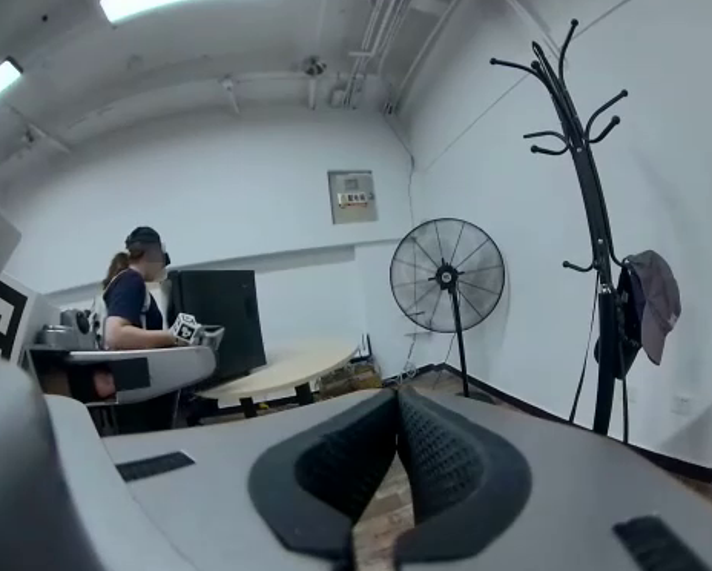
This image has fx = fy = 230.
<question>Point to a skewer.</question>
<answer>The camera can't see the skewer from here.</answer>
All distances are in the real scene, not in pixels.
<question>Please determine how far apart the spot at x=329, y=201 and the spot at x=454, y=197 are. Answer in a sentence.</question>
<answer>I get 4.5 feet.</answer>
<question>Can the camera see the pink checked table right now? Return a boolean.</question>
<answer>false</answer>
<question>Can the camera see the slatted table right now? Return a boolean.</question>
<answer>false</answer>
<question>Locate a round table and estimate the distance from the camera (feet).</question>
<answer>x=283, y=370, 3.8 feet</answer>
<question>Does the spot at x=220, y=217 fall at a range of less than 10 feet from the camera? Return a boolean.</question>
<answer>true</answer>
